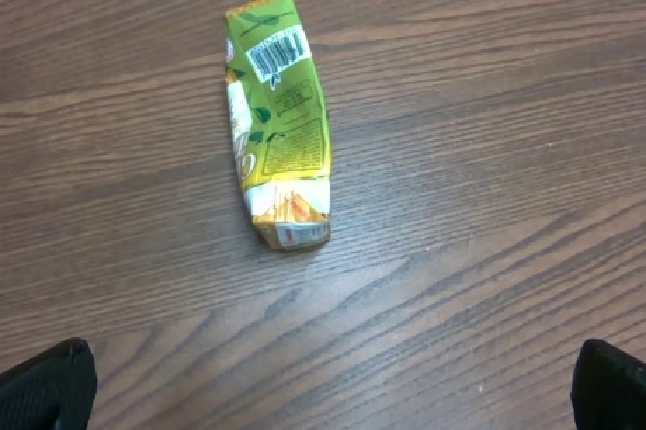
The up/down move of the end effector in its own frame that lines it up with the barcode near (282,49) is 39 millimeters up.
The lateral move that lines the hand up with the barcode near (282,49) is 22 millimeters to the left.
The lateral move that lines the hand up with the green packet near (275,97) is 26 millimeters to the left.
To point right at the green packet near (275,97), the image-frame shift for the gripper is up.
